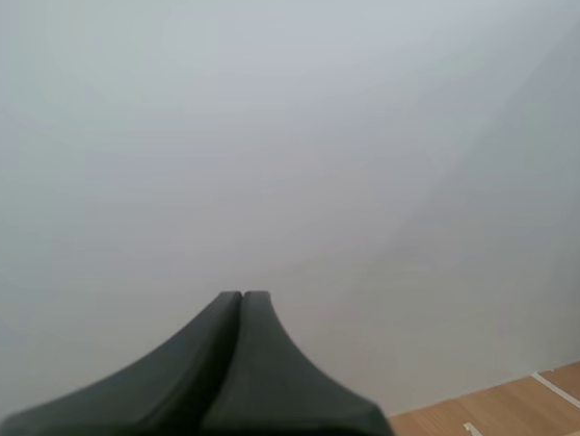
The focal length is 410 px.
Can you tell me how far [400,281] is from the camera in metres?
0.603

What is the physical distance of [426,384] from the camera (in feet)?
2.079

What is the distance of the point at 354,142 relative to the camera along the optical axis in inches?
22.22

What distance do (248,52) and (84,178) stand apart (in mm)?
263

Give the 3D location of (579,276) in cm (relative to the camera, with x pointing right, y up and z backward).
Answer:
(48.1, -9.7, -66.2)

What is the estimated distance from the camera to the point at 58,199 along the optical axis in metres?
0.505

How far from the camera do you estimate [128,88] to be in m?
0.503

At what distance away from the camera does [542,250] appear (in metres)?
0.642

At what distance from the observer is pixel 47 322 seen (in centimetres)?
52.2

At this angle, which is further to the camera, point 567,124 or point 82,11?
point 567,124

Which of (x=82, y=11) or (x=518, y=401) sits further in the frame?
(x=518, y=401)

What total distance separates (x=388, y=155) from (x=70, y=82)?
423 millimetres

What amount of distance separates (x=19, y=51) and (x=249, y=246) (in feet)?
1.191

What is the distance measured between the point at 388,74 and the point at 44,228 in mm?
497

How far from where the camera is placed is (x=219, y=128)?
1.736 feet

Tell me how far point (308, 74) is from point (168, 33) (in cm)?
18.3

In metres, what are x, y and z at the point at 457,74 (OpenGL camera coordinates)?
(0.243, 0.208, -0.581)

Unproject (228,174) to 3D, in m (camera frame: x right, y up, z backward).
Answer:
(-0.082, 0.058, -0.539)

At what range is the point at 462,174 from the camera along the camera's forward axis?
23.64 inches

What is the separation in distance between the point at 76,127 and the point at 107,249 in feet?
0.515
